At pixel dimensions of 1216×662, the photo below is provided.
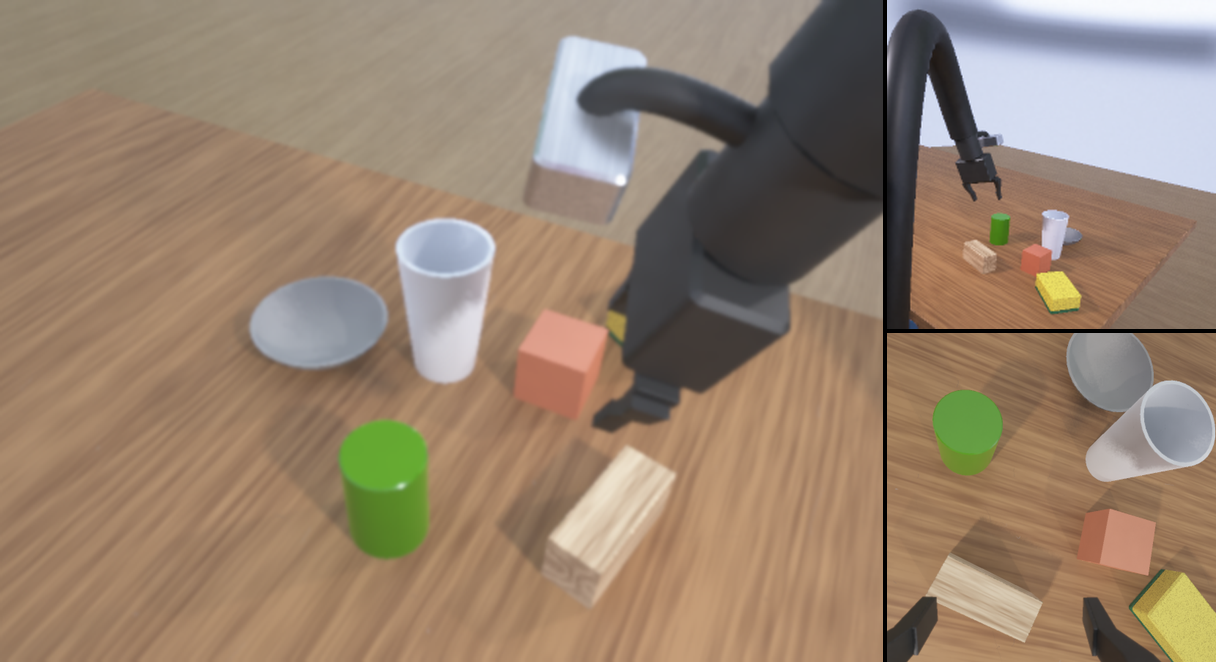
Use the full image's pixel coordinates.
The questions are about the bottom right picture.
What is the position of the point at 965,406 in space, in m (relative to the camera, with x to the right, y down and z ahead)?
(-0.066, -0.069, 0.204)

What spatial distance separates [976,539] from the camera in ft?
0.870

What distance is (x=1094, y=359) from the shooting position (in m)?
0.333

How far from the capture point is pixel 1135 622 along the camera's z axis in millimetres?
307

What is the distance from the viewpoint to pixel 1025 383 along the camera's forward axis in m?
0.305

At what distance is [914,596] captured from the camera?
0.791 feet

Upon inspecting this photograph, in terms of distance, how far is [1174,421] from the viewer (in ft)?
0.833

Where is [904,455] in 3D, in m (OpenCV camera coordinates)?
(-0.142, -0.040, 0.254)

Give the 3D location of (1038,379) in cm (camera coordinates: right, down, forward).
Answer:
(-1.6, -13.5, 31.0)

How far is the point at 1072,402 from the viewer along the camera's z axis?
32.0 cm

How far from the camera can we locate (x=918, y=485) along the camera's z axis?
10.02 inches

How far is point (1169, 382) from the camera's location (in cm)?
21.9

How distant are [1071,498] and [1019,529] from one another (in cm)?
6.7
